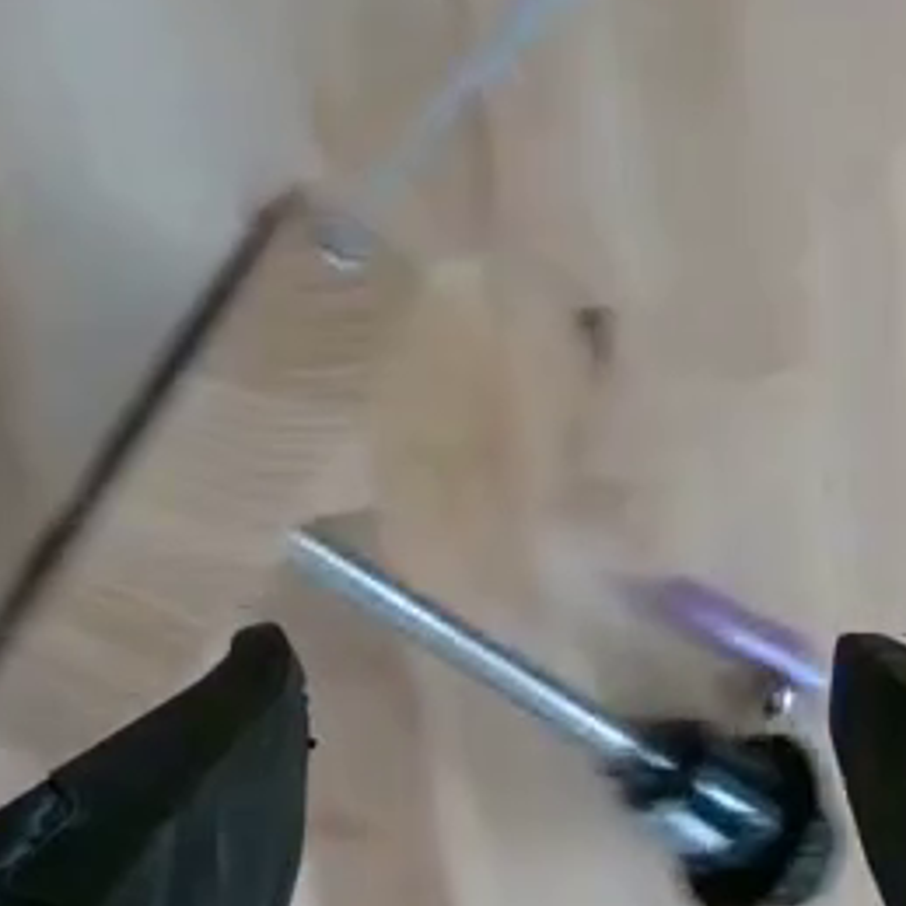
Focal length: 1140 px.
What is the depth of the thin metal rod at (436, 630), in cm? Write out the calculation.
Real size ≈ 12.8 cm
Endpoints: (290, 539), (652, 765)
Size in pixels = √((652 − 290)² + (765 − 539)²) = 427 px
Depth = focal length × real size ÷ size in pixels = 1140 × 12.8 ÷ 427 = 34.2 cm
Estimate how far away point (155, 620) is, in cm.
33.8
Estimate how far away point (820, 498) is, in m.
0.330
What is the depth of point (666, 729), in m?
0.341
